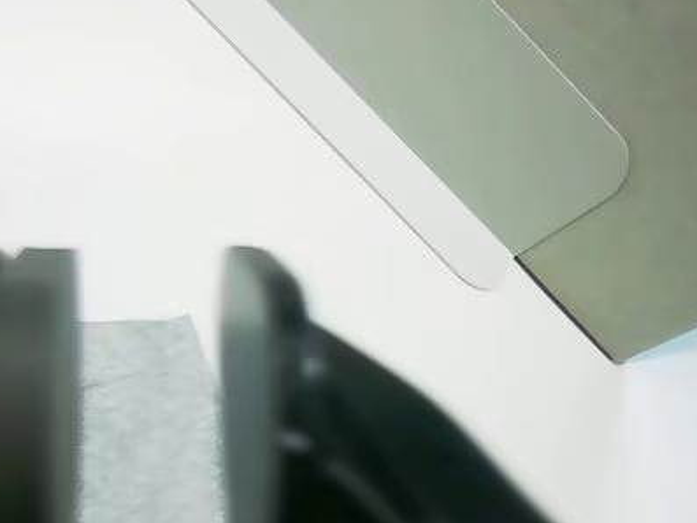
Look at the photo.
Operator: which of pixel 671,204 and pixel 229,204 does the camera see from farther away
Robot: I think pixel 671,204.
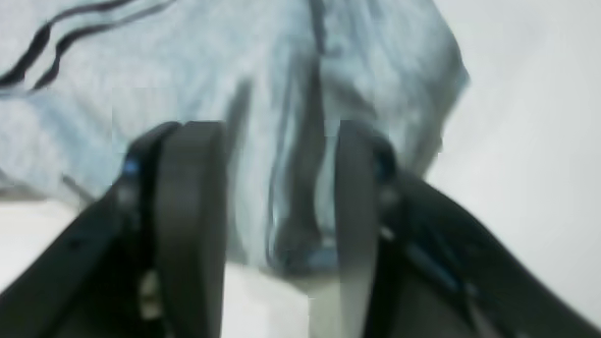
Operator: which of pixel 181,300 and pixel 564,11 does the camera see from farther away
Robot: I think pixel 564,11.
